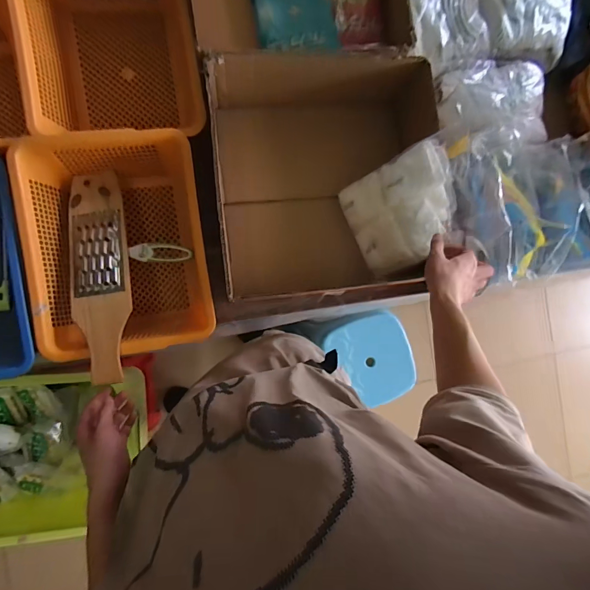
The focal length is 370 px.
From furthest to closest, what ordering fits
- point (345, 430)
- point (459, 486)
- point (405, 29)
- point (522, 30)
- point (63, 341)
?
1. point (522, 30)
2. point (405, 29)
3. point (63, 341)
4. point (345, 430)
5. point (459, 486)

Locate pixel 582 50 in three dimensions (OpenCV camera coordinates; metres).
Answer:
(0.645, -0.547, 0.819)

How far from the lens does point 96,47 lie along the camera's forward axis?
0.765m

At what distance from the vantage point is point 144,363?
4.713 ft

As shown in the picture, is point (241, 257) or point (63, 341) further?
point (241, 257)

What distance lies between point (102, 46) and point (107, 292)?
1.714 ft

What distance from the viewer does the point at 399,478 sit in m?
0.238

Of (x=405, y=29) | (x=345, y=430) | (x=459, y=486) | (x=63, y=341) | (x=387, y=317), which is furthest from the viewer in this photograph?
(x=387, y=317)

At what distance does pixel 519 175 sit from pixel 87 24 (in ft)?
3.031

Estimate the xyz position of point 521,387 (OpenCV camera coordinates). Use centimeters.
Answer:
(116.2, 47.8, 184.0)

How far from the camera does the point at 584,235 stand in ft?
2.404

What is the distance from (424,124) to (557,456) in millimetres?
1876

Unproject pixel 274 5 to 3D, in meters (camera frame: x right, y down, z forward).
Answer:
(-0.043, -0.603, 0.780)

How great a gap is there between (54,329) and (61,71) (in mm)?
496

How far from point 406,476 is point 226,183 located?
68.4 centimetres

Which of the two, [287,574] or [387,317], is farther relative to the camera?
[387,317]

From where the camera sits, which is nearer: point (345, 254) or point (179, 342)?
point (179, 342)

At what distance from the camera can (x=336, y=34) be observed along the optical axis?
76.7 cm

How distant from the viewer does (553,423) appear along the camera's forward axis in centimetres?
177.8

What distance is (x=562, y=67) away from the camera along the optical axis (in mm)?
859

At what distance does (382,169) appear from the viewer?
70.0 cm

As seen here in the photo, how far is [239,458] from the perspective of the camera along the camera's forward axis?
31.4cm

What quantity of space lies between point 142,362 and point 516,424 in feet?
4.346
